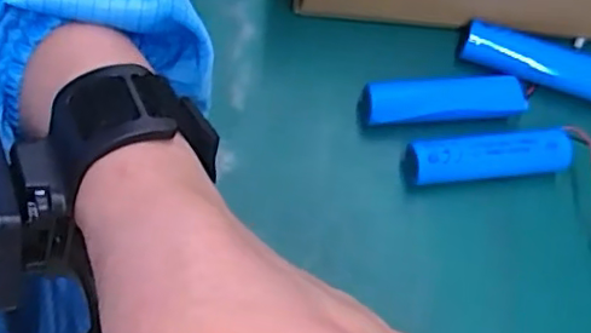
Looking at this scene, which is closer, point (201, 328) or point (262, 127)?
point (201, 328)

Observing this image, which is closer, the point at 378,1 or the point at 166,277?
the point at 166,277

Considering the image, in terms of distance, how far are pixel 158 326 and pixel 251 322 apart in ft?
0.077

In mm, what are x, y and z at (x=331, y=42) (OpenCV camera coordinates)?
(17, -59, 350)

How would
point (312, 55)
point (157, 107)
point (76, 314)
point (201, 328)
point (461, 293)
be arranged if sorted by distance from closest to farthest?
point (201, 328) < point (157, 107) < point (461, 293) < point (312, 55) < point (76, 314)

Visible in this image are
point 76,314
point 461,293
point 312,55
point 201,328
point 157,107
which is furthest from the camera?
point 76,314

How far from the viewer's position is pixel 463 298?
308mm

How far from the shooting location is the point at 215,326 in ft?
0.576

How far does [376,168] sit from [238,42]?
0.279 feet

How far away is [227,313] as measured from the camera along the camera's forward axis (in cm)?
17.7

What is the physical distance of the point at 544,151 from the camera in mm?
318

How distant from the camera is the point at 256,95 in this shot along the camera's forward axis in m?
0.329

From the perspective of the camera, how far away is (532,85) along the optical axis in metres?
0.344

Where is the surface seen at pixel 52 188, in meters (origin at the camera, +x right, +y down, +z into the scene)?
(-0.075, 0.007, 0.218)

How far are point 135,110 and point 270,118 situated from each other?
0.382ft

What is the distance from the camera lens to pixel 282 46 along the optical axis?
0.341m

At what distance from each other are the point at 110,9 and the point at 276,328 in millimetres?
132

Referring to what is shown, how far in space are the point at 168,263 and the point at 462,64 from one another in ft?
0.681

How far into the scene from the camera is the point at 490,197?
0.328 m

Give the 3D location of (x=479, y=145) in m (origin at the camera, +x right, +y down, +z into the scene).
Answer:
(0.076, -0.009, 0.314)

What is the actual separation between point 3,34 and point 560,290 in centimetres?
24.4

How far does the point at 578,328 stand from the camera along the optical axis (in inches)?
12.23
